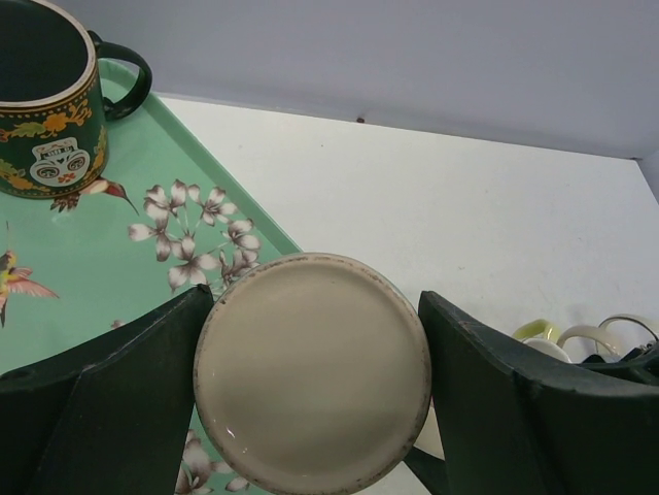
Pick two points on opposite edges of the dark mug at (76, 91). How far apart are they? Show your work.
Real size ≈ 12.8 cm
Edge pixels: (76, 21), (76, 190)
Size in pixels = 190 - 21 = 169 px
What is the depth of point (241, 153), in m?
0.44
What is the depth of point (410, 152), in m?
0.54
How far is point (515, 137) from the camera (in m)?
0.65
